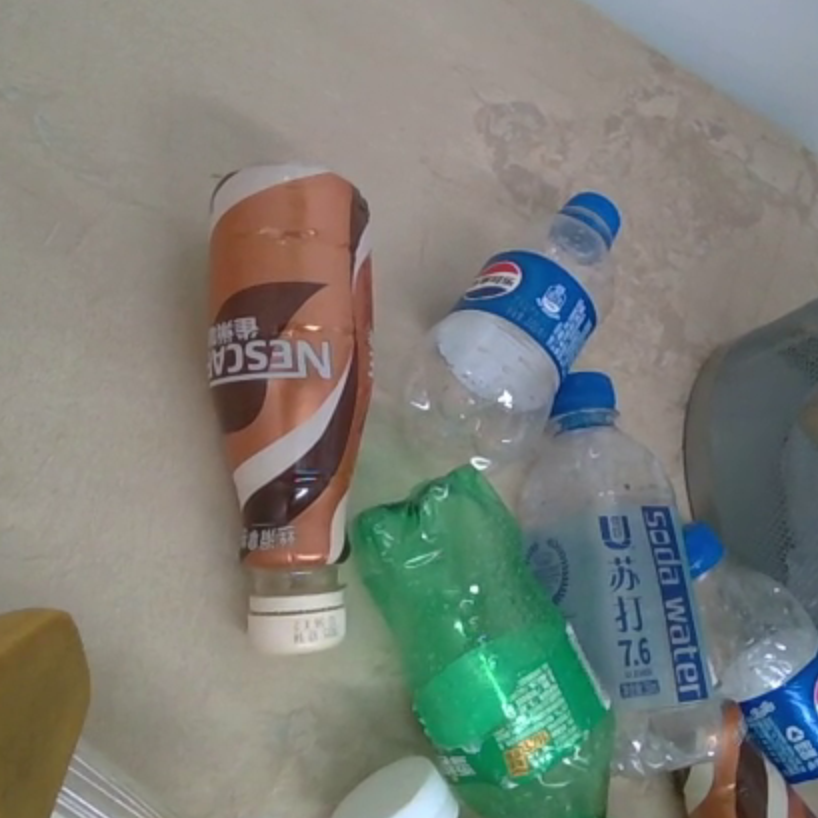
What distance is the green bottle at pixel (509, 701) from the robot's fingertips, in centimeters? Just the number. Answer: 17.7
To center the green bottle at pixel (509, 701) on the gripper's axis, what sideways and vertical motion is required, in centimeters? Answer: right 1.5 and down 14.0
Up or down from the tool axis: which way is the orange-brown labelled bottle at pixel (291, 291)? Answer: down
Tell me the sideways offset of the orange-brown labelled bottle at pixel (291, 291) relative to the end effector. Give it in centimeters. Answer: left 5.7
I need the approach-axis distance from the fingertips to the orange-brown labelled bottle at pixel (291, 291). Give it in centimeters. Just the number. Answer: 17.0
